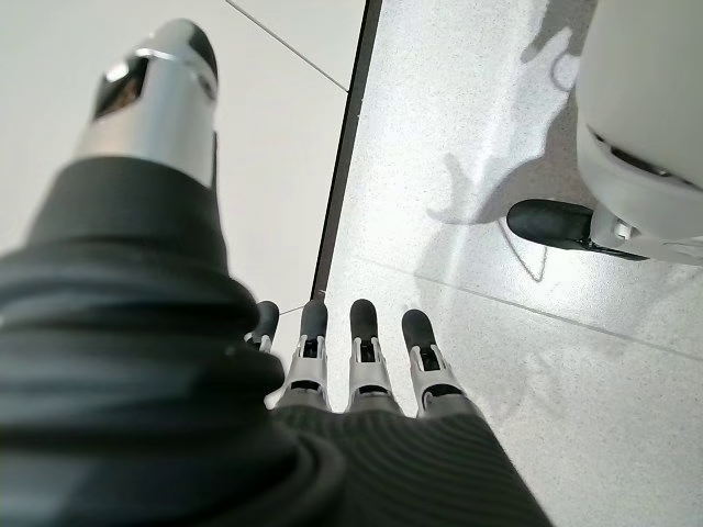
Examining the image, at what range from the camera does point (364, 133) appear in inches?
28.45

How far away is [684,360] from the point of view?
523mm

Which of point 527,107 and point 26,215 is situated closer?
point 26,215

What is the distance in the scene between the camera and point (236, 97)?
1.415 ft

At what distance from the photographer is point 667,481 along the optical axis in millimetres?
536

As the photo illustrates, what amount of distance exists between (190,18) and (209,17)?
25 mm

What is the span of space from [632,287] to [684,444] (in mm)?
245

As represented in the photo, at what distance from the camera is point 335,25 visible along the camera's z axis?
1.847 feet

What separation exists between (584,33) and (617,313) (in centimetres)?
44.5

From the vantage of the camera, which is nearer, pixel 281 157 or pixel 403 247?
pixel 281 157

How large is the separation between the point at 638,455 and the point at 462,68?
69.8cm

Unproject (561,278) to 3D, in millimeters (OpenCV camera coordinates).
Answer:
(391, 60, 587)

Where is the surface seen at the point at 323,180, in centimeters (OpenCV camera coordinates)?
(-0.8, -11.5, 63.3)

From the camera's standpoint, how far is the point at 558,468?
600 millimetres

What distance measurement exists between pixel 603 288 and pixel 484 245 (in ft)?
0.595

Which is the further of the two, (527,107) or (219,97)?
(527,107)

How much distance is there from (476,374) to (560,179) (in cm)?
37.3

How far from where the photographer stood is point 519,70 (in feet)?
1.970

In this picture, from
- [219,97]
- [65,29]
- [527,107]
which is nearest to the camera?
[65,29]

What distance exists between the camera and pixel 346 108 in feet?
2.127

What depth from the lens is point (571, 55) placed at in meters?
0.569

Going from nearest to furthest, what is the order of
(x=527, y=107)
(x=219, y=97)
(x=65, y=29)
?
(x=65, y=29) → (x=219, y=97) → (x=527, y=107)

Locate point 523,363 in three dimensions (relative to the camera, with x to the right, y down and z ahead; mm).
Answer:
(344, 213, 617)
